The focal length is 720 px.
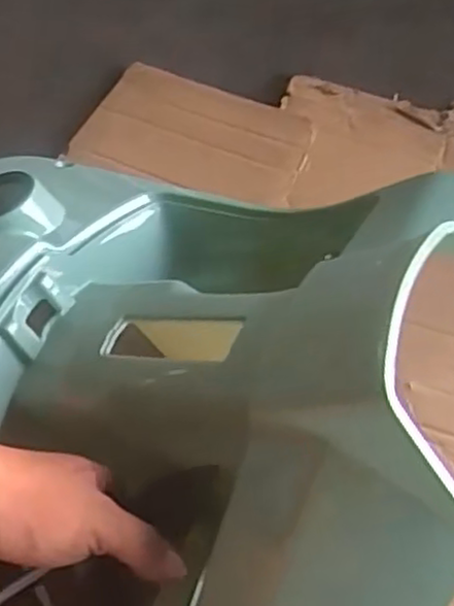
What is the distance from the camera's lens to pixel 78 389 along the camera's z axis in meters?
0.48

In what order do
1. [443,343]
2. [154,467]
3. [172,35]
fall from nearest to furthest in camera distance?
[154,467] → [443,343] → [172,35]

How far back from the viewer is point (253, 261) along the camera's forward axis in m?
0.63

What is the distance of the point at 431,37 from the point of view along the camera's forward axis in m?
0.91

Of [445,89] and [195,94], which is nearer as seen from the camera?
[195,94]

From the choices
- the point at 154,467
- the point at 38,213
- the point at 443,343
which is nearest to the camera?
the point at 154,467

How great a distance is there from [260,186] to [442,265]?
0.19 m

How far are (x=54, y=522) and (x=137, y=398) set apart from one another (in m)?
0.13

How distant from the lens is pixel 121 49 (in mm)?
859

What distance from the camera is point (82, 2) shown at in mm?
886

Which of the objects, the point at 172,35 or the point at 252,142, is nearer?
the point at 252,142

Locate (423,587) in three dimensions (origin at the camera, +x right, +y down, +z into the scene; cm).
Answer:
(7.8, 11.4, 31.8)

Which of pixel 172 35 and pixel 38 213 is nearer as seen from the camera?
pixel 38 213

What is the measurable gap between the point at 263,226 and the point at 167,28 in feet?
1.33

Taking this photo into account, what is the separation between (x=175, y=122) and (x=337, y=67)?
0.818 ft

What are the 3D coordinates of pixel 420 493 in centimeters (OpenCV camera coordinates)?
(8.0, 7.8, 32.3)

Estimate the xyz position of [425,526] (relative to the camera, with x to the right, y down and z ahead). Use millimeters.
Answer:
(81, 91, 321)

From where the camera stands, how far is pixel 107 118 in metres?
0.77

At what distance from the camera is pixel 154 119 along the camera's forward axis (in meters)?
0.77

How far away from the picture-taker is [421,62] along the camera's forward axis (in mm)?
900

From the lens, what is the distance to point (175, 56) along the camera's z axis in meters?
0.87

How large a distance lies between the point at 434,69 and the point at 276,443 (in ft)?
2.25
